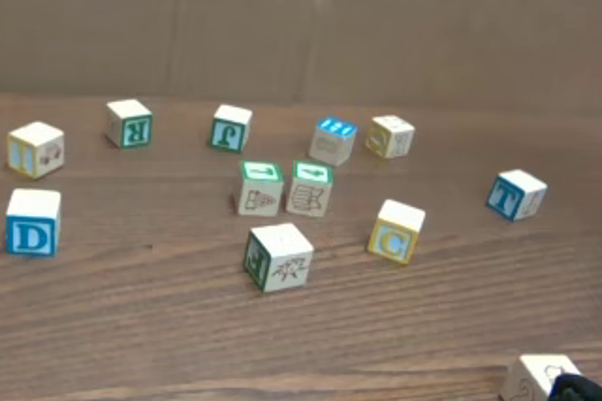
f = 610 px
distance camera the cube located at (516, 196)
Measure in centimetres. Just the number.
50.2
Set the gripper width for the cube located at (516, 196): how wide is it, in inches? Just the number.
1.6
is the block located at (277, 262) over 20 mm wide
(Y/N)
Y.
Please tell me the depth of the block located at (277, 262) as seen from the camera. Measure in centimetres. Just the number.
37.3
